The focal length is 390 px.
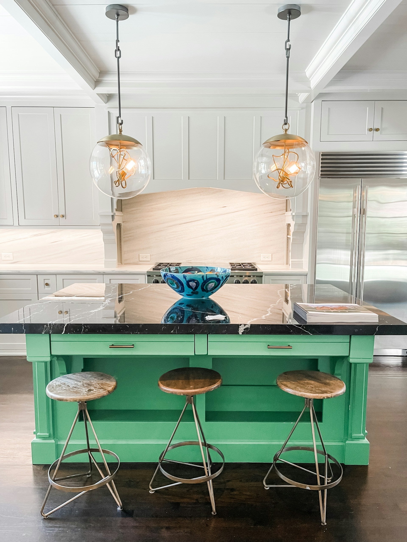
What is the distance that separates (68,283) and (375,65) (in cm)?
349

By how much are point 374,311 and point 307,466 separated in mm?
937

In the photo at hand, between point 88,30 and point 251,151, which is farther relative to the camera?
point 251,151

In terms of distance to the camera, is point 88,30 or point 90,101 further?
point 90,101

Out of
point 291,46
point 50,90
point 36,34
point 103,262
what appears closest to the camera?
point 36,34

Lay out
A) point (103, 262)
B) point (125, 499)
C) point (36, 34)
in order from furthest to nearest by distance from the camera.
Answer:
point (103, 262)
point (36, 34)
point (125, 499)

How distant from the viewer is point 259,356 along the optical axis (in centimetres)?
216

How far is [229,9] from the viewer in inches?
95.5

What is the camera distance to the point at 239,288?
2693 millimetres

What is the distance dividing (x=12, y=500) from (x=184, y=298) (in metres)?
1.34

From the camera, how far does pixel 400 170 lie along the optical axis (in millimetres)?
3830

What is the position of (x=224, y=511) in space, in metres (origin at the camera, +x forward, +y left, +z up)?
(1.83, -0.10, -1.13)

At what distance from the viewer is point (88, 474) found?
6.82ft

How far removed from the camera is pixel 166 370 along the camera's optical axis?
87.2 inches

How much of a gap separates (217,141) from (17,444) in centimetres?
317

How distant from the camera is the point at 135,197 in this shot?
447 cm

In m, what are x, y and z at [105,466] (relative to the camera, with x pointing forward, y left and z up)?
(1.86, 0.47, -0.93)

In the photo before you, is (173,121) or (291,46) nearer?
(291,46)

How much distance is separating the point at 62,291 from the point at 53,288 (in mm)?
1513

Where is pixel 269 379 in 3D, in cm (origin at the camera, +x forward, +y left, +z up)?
(224, -38, -63)

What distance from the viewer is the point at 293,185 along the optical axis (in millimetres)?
2117

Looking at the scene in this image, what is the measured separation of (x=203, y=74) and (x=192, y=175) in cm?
95

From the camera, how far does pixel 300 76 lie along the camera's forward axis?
3.52 m
